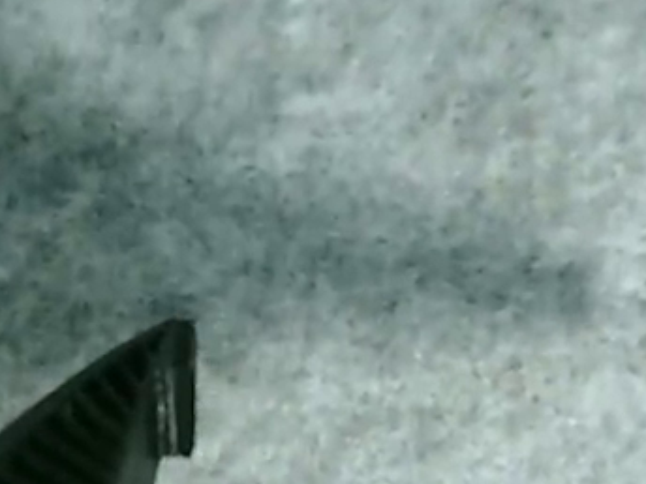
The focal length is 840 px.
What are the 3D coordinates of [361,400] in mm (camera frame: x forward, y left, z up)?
(137, -6, -25)

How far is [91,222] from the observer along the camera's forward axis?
12.8 cm

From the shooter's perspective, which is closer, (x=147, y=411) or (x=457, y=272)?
(x=147, y=411)

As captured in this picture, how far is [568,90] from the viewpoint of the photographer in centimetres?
12.9

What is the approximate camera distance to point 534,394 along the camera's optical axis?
0.140 m

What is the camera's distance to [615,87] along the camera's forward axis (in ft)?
0.424

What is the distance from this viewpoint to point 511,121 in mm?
129

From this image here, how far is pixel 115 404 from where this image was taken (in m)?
0.103

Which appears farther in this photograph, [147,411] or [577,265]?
[577,265]

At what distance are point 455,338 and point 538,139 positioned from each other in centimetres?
3.3

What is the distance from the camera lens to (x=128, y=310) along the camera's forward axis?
131 mm

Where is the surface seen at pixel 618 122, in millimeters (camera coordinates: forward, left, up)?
(131, -44, 18)

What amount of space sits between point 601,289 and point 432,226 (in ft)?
0.093

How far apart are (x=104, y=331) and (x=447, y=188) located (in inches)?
2.27

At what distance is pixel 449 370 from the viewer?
138 mm

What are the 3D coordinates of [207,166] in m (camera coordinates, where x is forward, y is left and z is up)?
(0.127, 0.018, 0.012)

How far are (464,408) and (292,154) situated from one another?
49mm

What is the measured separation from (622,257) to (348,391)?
4.7cm

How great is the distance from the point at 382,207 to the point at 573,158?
0.030 m

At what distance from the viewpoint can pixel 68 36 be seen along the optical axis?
0.398ft
